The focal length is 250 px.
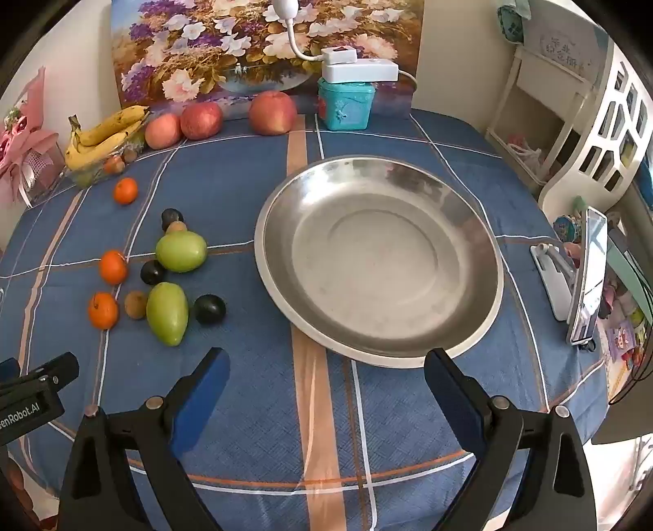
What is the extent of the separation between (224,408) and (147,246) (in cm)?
19.2

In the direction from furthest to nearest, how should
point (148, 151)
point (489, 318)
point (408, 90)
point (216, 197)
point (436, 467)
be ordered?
point (408, 90)
point (148, 151)
point (216, 197)
point (489, 318)
point (436, 467)

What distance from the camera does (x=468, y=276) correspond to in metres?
0.22

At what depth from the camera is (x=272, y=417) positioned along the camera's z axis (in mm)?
156

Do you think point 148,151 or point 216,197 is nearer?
point 216,197

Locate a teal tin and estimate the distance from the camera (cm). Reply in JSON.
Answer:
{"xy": [346, 104], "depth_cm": 30.9}

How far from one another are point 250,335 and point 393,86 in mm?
466

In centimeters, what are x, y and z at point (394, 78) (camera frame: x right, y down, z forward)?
(10.8, -31.3, 28.3)

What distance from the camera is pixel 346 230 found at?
0.798 feet

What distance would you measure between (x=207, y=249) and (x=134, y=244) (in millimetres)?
107

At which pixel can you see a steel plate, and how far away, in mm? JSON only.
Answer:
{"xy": [482, 245], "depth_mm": 217}

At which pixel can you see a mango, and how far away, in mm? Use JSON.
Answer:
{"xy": [167, 313], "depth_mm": 162}

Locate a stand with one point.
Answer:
(586, 282)

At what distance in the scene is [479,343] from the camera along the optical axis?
18.9 cm

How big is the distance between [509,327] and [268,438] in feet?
0.78

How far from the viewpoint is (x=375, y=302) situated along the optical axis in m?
0.21

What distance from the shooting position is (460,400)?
70 millimetres

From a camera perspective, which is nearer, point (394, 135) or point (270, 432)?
point (270, 432)

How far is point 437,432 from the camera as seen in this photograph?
0.15 m

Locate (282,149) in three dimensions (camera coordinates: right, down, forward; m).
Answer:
(-0.058, -0.178, 0.304)

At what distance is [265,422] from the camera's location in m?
0.15
